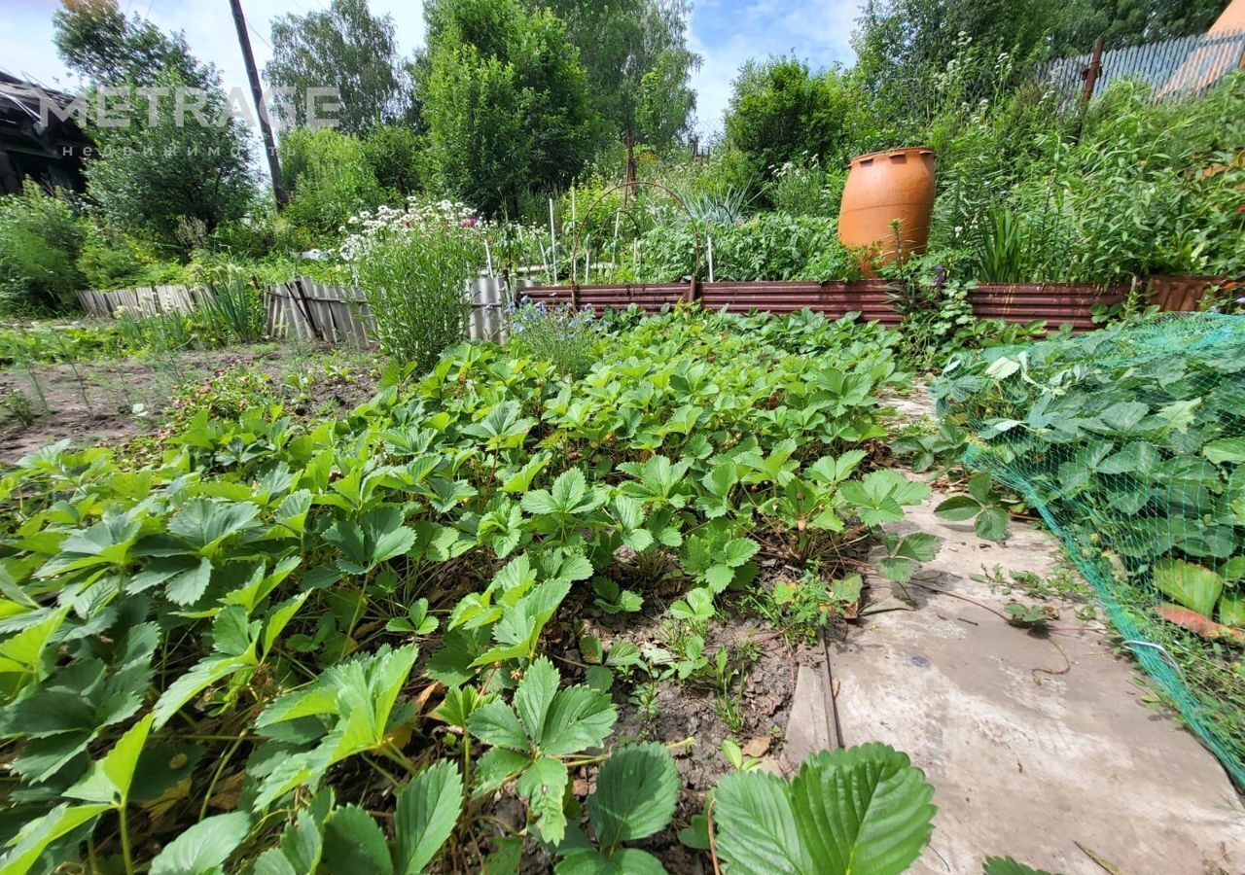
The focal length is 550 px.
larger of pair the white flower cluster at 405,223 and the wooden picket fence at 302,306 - the wooden picket fence
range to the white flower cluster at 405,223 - 13 ft
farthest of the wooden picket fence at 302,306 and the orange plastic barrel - the wooden picket fence
